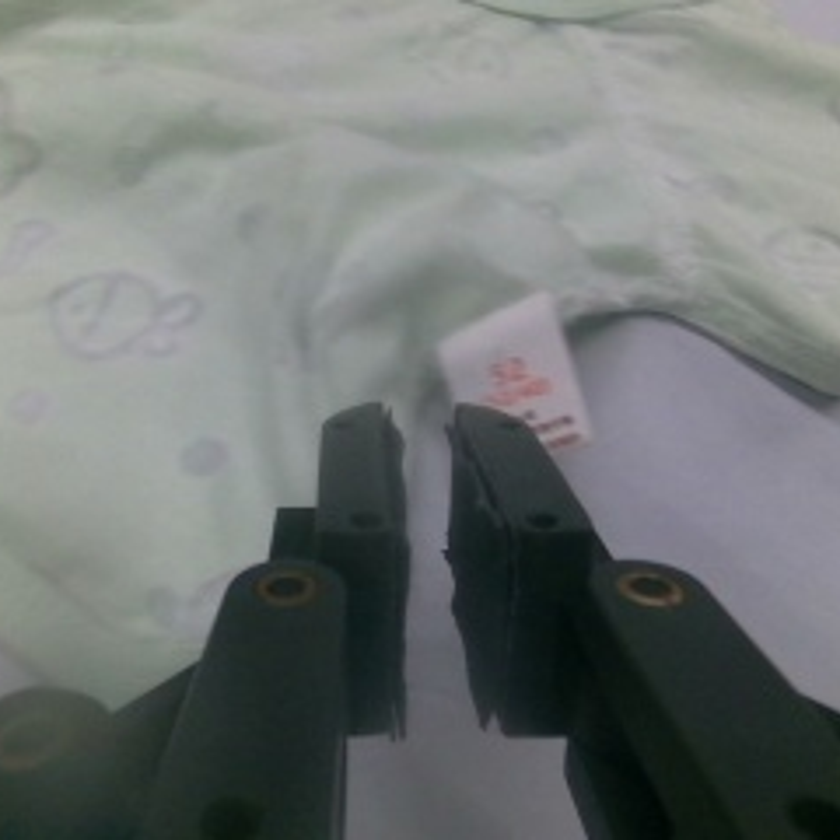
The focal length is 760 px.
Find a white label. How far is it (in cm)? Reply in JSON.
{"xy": [519, 372], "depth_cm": 12.3}
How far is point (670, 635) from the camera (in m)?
0.06
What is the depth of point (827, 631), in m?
0.12
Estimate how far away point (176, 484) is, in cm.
11.4
